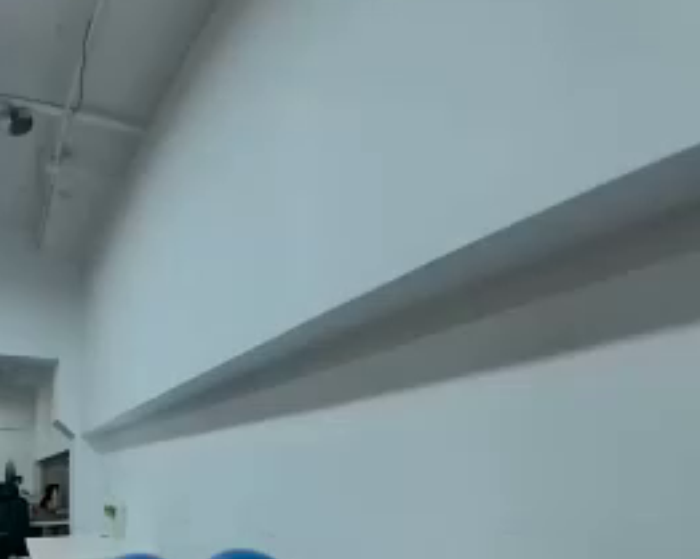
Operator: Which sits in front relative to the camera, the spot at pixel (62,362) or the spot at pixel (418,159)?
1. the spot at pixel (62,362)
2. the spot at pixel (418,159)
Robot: 2. the spot at pixel (418,159)
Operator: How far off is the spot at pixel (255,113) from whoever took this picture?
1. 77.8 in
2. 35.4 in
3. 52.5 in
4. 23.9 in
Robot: 3. 52.5 in
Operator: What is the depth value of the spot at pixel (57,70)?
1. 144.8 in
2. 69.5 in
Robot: 2. 69.5 in
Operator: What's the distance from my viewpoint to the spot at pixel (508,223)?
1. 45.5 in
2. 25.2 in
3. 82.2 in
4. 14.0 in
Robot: 2. 25.2 in
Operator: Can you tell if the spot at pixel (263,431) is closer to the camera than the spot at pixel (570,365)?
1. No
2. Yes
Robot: 1. No
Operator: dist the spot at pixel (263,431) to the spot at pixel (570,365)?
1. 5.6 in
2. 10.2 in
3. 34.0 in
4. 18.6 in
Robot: 3. 34.0 in
